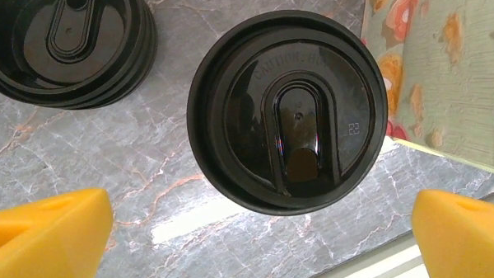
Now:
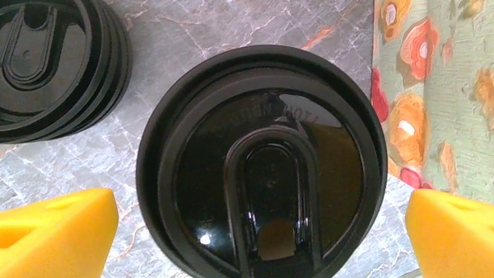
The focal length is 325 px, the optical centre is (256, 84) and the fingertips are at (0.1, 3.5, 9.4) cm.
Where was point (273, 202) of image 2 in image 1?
[300, 133]
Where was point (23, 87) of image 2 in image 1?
[65, 60]
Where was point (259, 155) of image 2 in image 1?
[288, 94]
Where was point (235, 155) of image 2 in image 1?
[271, 94]
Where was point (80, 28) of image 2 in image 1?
[115, 9]
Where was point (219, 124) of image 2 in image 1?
[257, 69]
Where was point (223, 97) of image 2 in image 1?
[261, 46]
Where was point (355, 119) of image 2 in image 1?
[360, 60]
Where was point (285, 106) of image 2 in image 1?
[307, 53]
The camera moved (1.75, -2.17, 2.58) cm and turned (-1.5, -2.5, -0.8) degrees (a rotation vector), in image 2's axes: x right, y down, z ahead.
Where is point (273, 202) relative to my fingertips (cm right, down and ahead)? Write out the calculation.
Match in image 1: (300, 133)
Lens distortion: small
Without the rotation = (300, 133) rotated by (1.5, 2.5, 0.8) degrees = (314, 125)
Disparity in y = 125 - 202 = -77 px
Pixels from centre = 125 - 84 = 41 px
Depth = (focal length × move down - pixels from centre × move ahead) / disparity = (325 × (-2.17) - 41 × 2.58) / (-77) = (-705.25 - 105.78) / (-77) = -811.03 / (-77) = 10.5 cm
Right of the camera = (x - centre x) × depth / focal length = (273 - 256) × 10.5 / 325 = 0.5 cm
Down from the camera = (y - centre y) × depth / focal length = (202 - 84) × 10.5 / 325 = 3.8 cm
From the fingertips = (right, down, depth) - fingertips = (0.5, 3.8, 10.5) - (0.1, 3.5, 9.4) = (0.4, 0.3, 1.1) cm
Between the fingers? maybe
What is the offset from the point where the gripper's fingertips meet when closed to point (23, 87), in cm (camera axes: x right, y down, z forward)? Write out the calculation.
Match in image 1: (65, 60)
Lens distortion: small
Without the rotation = (65, 60) rotated by (1.5, 2.5, 0.8) degrees = (84, 50)
Disparity in x = 84 - 23 = 61 px
Pixels from centre = 84 - 256 = -172 px
Depth = (focal length × move right - pixels from centre × move ahead) / disparity = (325 × 1.75 - (-172) × 2.58) / 61 = (568.75 - (-443.76)) / 61 = 1012.51 / 61 = 16.6 cm
Right of the camera ≈ -12.1 cm
Down from the camera ≈ 0.2 cm
From the fingertips = (right, down, depth) - fingertips = (-12.1, 0.2, 16.6) - (0.1, 3.5, 9.4) = (-12.2, -3.3, 7.2) cm
Between the fingers? no
